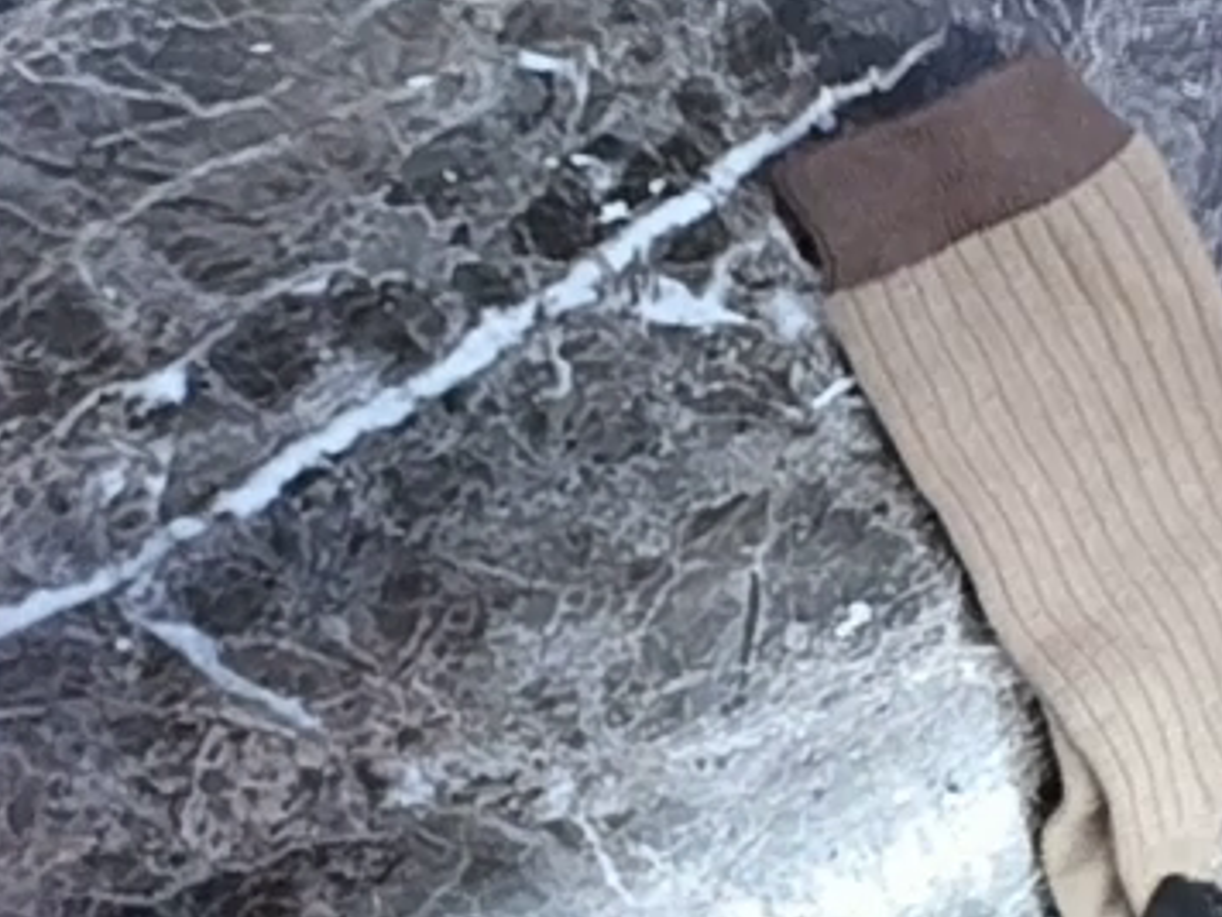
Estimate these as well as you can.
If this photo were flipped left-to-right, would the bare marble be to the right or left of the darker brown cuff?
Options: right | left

right

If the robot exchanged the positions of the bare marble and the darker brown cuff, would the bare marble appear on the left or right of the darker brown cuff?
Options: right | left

right

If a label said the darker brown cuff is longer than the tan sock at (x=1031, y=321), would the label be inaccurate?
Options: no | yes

yes

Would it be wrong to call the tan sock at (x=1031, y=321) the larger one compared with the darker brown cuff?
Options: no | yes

no

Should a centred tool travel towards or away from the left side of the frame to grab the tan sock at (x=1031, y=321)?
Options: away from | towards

away from

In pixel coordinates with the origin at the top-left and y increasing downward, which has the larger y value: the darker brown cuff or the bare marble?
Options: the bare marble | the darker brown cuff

the bare marble

